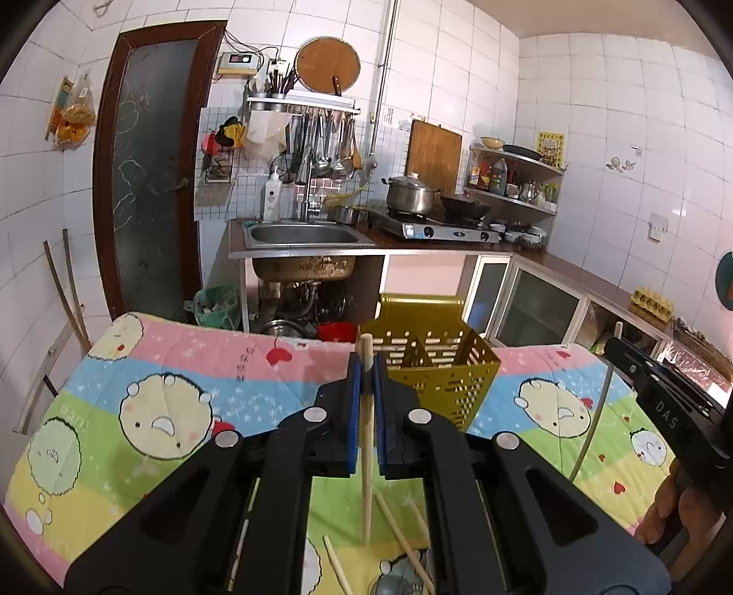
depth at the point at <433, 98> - 1.51 meters
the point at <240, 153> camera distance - 1.20 meters
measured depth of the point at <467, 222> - 1.53 meters
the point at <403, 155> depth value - 1.60 meters
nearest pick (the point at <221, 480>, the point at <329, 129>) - The point at <221, 480>
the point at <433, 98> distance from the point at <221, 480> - 2.02 meters
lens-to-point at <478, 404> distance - 0.31 meters
